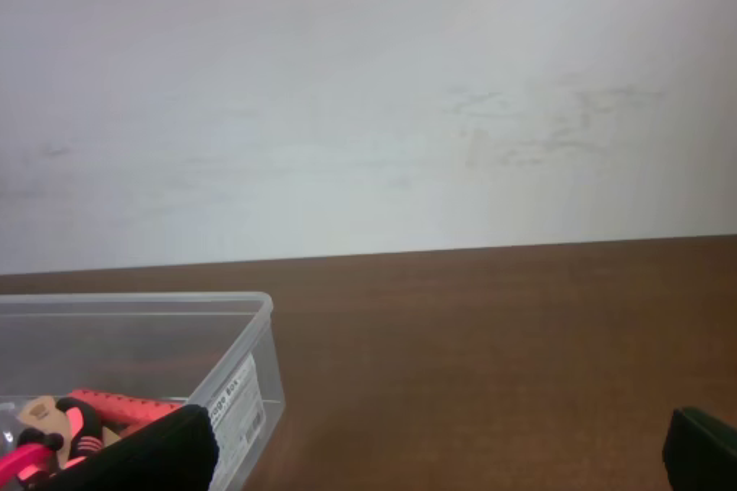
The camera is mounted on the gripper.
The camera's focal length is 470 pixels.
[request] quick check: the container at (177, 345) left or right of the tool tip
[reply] Hmm, left.
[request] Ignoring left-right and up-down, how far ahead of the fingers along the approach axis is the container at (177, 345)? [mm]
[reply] Roughly 234 millimeters ahead of the tips.
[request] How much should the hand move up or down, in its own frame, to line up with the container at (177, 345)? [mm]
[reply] You'd move 146 millimeters down.
